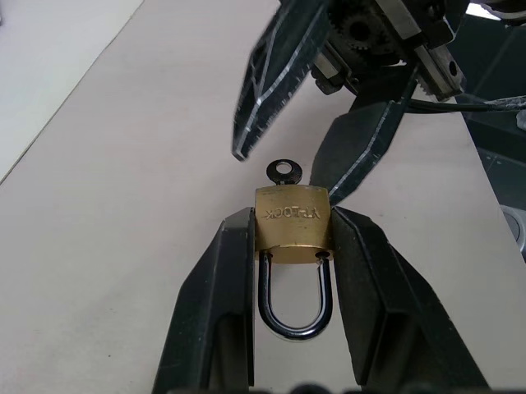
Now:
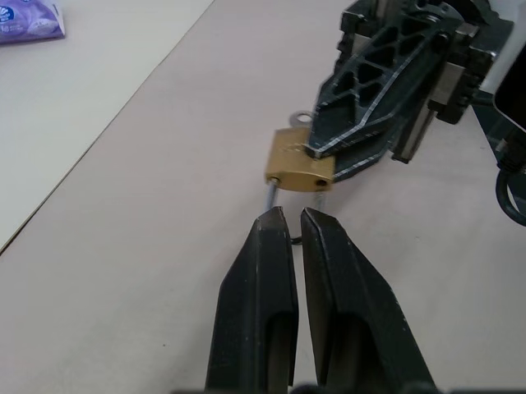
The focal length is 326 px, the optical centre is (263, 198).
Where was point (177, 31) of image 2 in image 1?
[132, 14]
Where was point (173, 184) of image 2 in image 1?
[130, 185]
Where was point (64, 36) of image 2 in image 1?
[2, 23]
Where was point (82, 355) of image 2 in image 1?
[36, 379]
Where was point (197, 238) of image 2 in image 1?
[156, 242]
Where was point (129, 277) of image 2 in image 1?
[85, 290]
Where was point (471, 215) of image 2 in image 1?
[440, 197]
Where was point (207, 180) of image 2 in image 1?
[166, 179]
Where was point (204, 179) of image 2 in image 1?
[162, 177]
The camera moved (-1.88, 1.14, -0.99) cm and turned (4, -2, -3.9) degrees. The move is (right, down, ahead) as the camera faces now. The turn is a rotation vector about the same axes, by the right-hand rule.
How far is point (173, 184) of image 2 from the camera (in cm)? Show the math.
Same point in image 1: (130, 185)
Lens distortion: small
Corrected for the turn = (130, 185) rotated by (-4, 2, 3.9) degrees = (144, 199)
Shift in x = 144 - 173 = -29 px
Pixels from centre = 144 - 263 = -119 px
Depth = (focal length · move right - pixels from centre · move ahead) / shift = (326 · (-1.88) - (-119) · (-0.99)) / (-29) = (-612.88 - 117.81) / (-29) = -730.69 / (-29) = 25.2 cm
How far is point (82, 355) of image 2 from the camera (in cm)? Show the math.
Same point in image 1: (36, 379)
Lens distortion: small
Corrected for the turn = (36, 379) rotated by (-4, 2, 3.9) degrees = (31, 389)
Shift in x = 31 - 82 = -51 px
Pixels from centre = 31 - 263 = -232 px
Depth = (focal length · move right - pixels from centre · move ahead) / shift = (326 · (-1.88) - (-232) · (-0.99)) / (-51) = (-612.88 - 229.68) / (-51) = -842.56 / (-51) = 16.5 cm
